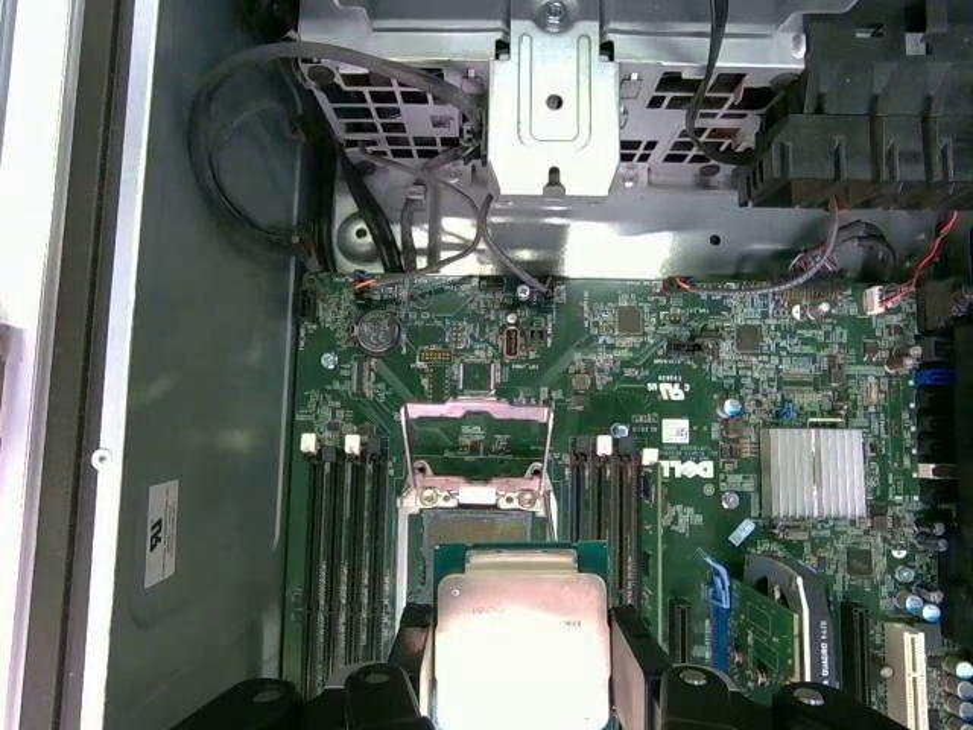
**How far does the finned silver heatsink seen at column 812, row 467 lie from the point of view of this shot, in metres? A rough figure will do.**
About 0.28 metres

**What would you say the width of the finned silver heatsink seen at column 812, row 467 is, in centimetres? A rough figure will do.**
About 5 centimetres

